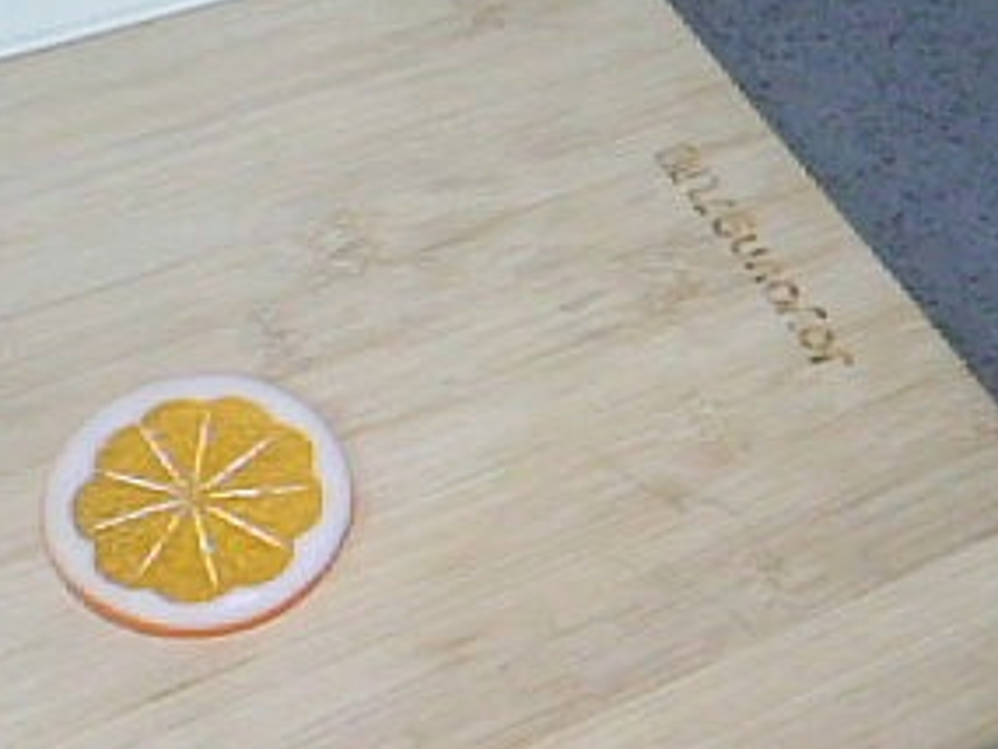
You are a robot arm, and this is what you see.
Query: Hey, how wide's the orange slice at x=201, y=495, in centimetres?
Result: 5.6 cm
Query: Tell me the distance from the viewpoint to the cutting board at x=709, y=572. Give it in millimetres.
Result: 327 mm
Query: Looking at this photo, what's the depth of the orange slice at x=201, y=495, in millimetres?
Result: 324 mm
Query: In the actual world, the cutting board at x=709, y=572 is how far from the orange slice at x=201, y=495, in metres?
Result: 0.097 m
